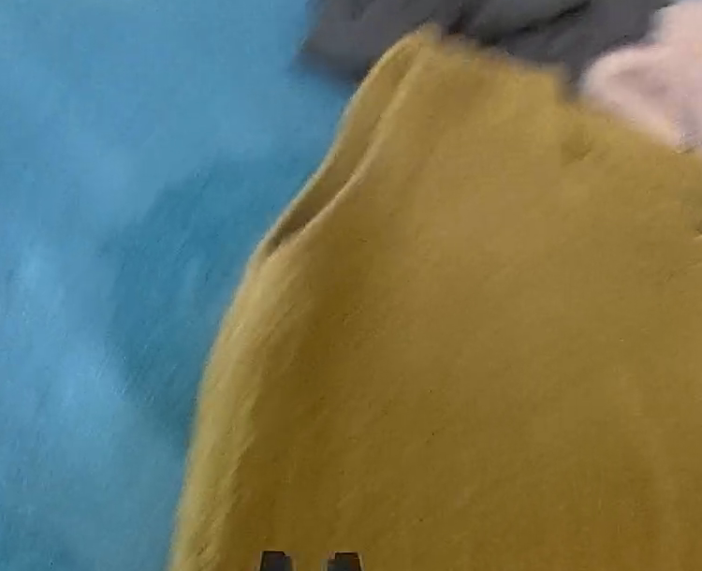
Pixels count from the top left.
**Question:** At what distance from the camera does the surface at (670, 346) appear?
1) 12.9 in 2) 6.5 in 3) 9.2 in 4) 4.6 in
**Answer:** 1

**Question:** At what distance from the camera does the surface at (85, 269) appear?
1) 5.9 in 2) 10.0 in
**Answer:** 2

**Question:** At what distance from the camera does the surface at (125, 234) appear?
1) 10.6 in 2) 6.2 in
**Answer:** 1

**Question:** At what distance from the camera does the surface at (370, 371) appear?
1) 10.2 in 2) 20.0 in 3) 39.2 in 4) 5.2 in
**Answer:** 1

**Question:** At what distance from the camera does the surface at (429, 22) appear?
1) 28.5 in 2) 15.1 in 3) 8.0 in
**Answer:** 2

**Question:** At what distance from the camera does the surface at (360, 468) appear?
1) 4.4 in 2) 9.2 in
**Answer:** 2

